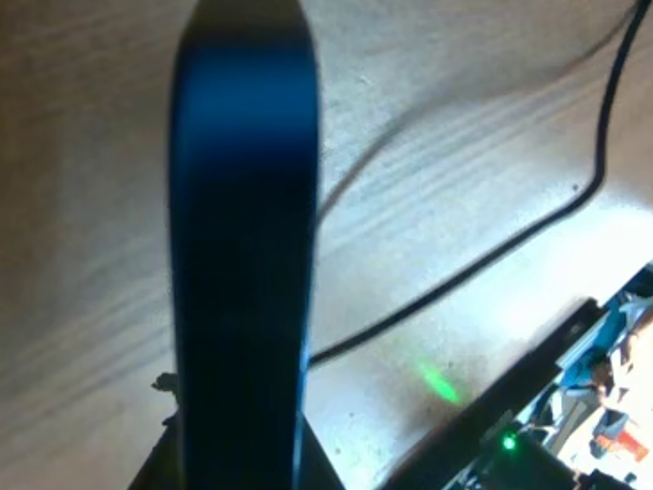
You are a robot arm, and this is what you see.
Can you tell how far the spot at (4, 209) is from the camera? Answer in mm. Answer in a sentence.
The distance from the camera to the spot at (4, 209) is 115 millimetres.
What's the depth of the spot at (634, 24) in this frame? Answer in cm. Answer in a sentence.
The z-distance from the camera to the spot at (634, 24) is 30.4 centimetres.
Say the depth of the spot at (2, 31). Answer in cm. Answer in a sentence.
The z-distance from the camera to the spot at (2, 31) is 9.7 centimetres.
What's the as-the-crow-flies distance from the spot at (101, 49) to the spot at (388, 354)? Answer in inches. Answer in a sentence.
The Euclidean distance from the spot at (101, 49) to the spot at (388, 354) measures 9.4 inches.
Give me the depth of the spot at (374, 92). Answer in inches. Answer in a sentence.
From where the picture was taken, the spot at (374, 92) is about 7.2 inches away.
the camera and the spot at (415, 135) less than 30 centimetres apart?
Yep.
